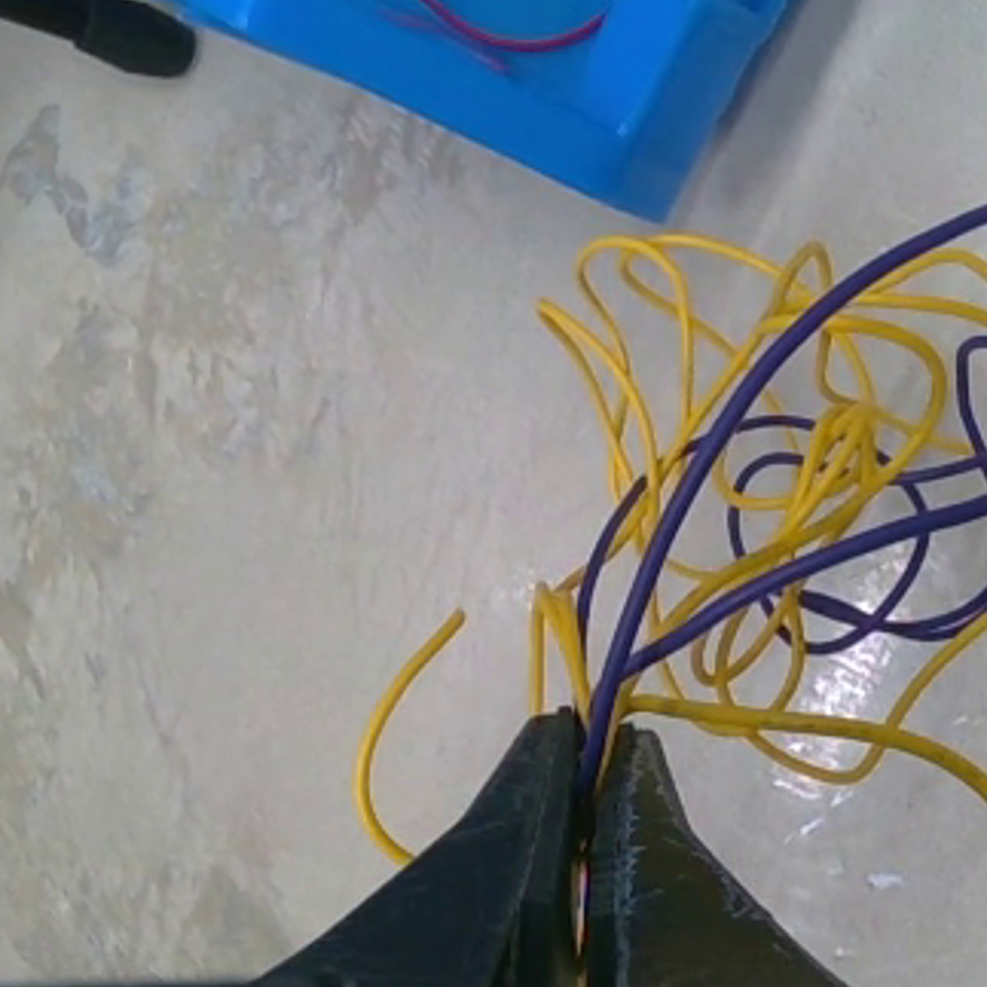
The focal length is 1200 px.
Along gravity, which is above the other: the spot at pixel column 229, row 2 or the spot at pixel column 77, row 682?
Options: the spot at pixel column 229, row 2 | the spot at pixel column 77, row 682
the spot at pixel column 229, row 2
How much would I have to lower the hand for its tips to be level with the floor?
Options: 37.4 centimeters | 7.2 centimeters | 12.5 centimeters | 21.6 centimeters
12.5 centimeters
